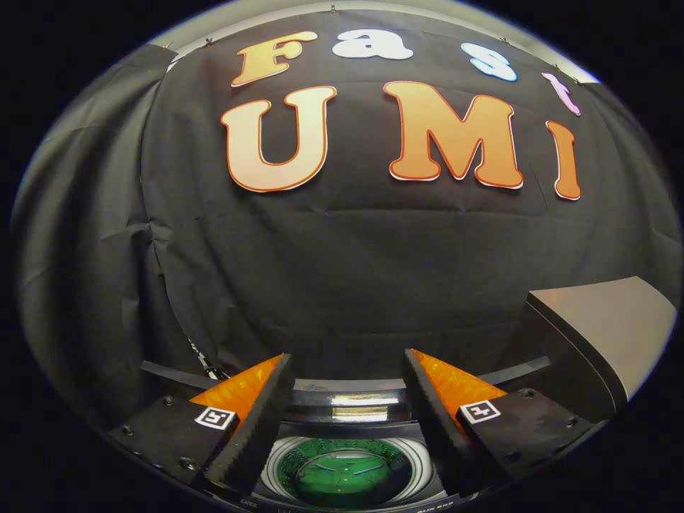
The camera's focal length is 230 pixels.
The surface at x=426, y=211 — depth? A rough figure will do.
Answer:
54cm
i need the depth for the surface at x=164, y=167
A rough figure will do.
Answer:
54cm
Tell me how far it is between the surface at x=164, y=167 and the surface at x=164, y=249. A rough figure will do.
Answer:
32cm
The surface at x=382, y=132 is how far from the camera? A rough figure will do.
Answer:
49cm
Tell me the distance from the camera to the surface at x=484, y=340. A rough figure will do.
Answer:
63cm
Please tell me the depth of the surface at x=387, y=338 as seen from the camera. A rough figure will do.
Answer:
68cm
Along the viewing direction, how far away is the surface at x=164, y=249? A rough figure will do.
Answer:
57cm
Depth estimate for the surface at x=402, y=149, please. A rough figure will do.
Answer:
49cm
